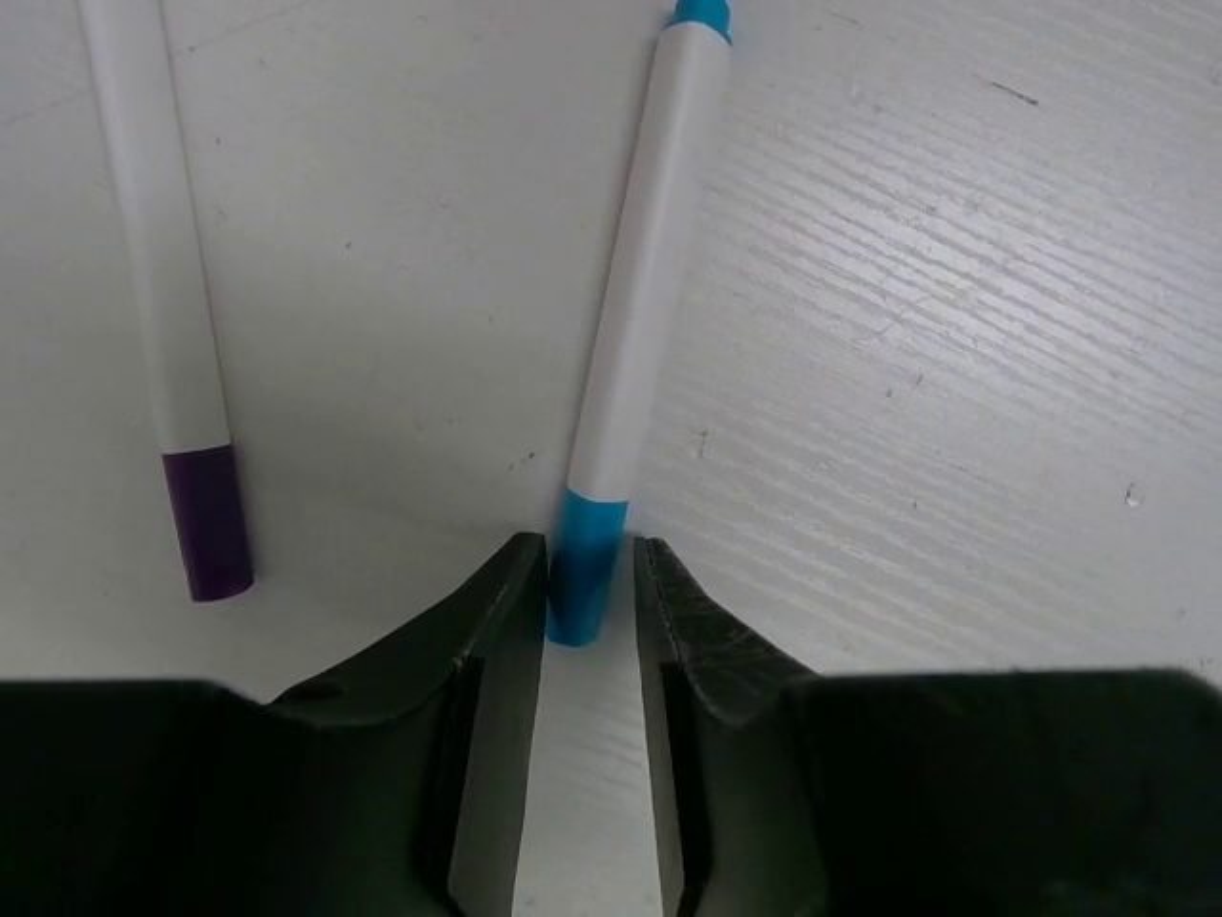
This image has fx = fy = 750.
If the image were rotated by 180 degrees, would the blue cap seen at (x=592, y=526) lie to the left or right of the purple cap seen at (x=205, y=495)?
Left
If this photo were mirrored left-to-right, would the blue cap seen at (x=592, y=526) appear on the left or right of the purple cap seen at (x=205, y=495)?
Left
